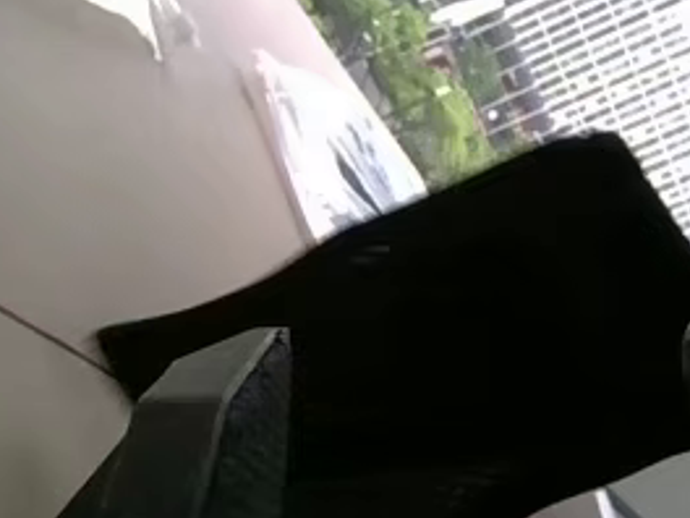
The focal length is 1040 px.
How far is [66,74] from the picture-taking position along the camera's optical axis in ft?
0.969

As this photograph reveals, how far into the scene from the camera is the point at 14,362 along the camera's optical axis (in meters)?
0.212

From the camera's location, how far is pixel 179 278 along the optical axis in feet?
1.012

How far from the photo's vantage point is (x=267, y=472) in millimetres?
88

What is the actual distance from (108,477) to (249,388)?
1.6 cm

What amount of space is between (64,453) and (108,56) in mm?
157

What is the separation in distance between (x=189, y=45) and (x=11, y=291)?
0.686ft

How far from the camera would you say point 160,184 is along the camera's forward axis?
326mm

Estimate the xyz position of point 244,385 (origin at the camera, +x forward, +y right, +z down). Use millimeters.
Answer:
(85, -8, 11)

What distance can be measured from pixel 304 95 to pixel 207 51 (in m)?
0.102

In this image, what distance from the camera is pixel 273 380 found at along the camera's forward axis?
0.326 ft

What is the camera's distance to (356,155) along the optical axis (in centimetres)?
57.2

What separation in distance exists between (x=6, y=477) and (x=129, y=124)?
0.502 ft

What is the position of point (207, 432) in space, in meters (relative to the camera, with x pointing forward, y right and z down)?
(0.074, -0.010, 0.013)

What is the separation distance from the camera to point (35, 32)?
0.287m

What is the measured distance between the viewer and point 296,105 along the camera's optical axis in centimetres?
51.3

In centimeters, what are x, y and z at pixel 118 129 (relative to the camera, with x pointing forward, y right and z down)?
(31.3, -6.7, -3.8)
